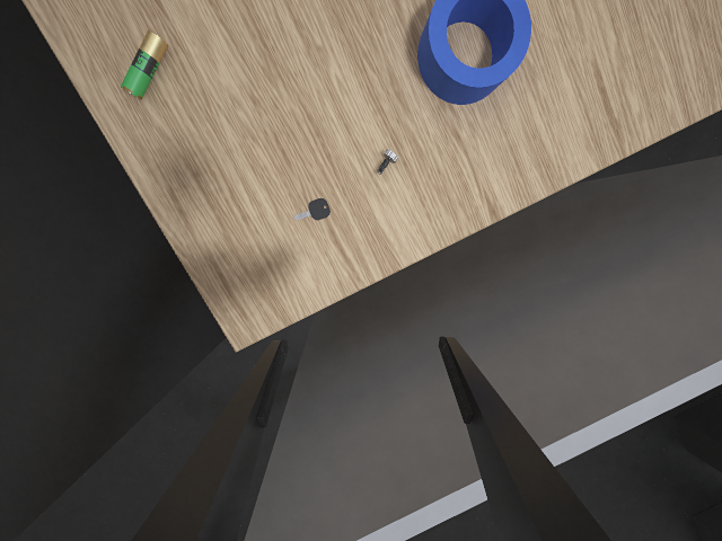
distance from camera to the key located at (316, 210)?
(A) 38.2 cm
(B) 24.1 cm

A

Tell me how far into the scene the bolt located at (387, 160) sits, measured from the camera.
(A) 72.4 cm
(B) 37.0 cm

B

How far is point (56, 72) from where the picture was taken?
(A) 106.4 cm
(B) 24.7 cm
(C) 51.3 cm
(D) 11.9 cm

C

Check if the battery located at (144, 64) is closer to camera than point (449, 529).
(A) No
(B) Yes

B

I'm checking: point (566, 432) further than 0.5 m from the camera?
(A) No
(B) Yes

A

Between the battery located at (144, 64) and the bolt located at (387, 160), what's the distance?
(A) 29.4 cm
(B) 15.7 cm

A

